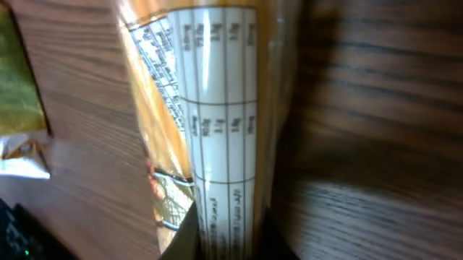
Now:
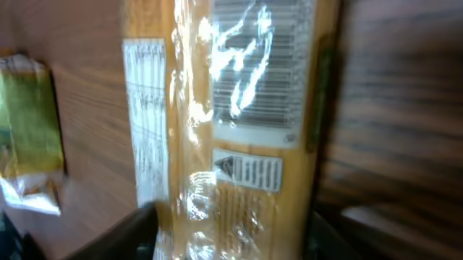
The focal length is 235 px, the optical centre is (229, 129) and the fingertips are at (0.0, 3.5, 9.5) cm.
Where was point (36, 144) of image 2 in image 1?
[9, 99]
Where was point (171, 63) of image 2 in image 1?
out of view
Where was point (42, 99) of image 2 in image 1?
[6, 45]
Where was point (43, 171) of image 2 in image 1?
[24, 131]
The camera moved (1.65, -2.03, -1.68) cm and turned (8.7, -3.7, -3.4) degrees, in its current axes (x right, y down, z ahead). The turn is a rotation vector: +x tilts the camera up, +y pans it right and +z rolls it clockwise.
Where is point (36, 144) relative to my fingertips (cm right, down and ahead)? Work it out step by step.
Match in image 1: (9, 99)
Lens distortion: small
Corrected for the turn = (9, 99) rotated by (-8.7, 3.7, 3.4) degrees = (39, 124)
Disparity in y = 124 − 144 = -20 px
Pixels from centre = 124 − 129 = -5 px
Depth = (focal length × move down − pixels from centre × move ahead) ÷ disparity = (235 × (-2.03) − (-5) × (-1.68)) ÷ (-20) = (-477.05 − 8.4) ÷ (-20) = -485.45 ÷ (-20) = 24.3 cm
Right of the camera ≈ -20.2 cm
Down from the camera ≈ 1.6 cm
From the fingertips = (right, down, depth) − fingertips = (-20.2, 1.6, 24.3) − (0.0, 3.5, 9.5) = (-20.2, -1.9, 14.8) cm
Between the fingers? no
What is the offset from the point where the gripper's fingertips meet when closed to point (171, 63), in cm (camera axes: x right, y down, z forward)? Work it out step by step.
Match in image 1: out of view, so can't triangulate
Depth ≈ 8.1 cm
Right of the camera = (x − centre x) × depth ÷ focal length = (171 − 229) × 8.1 ÷ 235 = -2.0 cm
Down from the camera = (y − centre y) × depth ÷ focal length = (63 − 129) × 8.1 ÷ 235 = -2.3 cm
From the fingertips = (right, down, depth) − fingertips = (-2.0, -2.3, 8.1) − (0.0, 3.5, 9.5) = (-2.0, -5.8, -1.4) cm
Between the fingers? no
